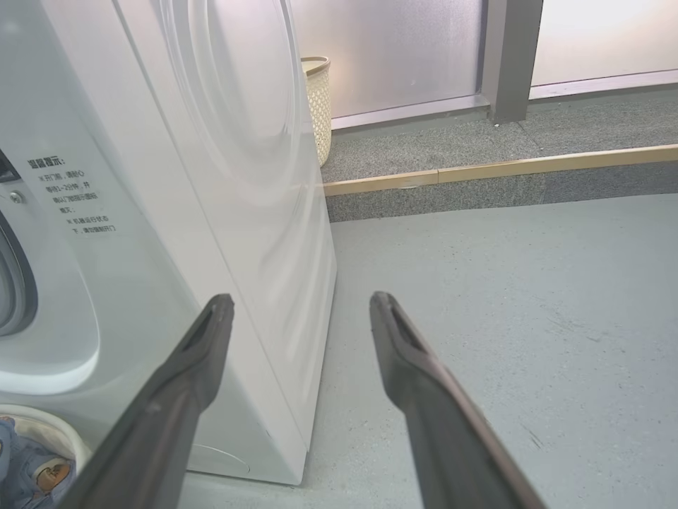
How far into the scene is the spot at (360, 140), counting from the camera? Answer in a sentence.
Answer:
The range from the camera to the spot at (360, 140) is 113.3 cm.
is the spot at (467, 377) more distant from the lens than the spot at (16, 63)
Answer:
Yes.
In this picture, how far from the camera is the spot at (112, 358)? Answer in a sentence.
Answer:
In camera coordinates, the spot at (112, 358) has a depth of 29.8 cm.
Which is further into the scene, the spot at (134, 265) or the spot at (285, 40)? Answer in a sentence.
Answer:
As for the spot at (134, 265) and the spot at (285, 40), the farther away is the spot at (285, 40).
